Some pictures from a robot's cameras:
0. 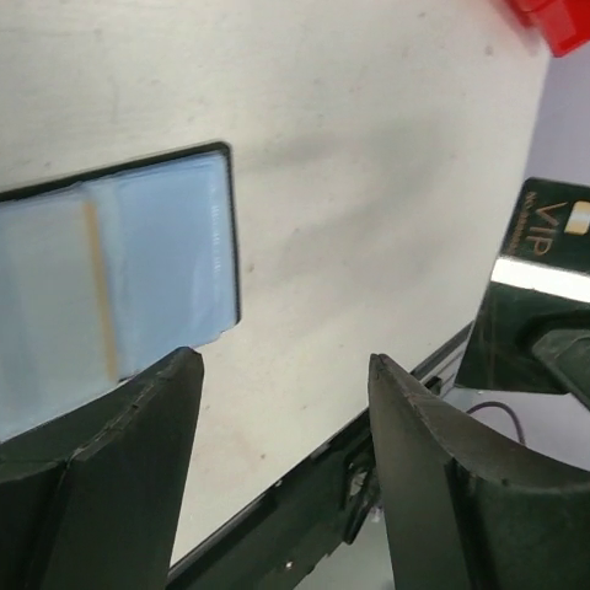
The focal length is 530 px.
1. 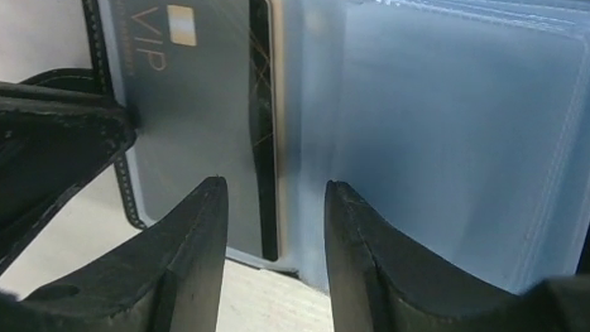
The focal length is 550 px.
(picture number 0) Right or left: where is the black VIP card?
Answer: right
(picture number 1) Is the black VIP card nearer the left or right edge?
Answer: left
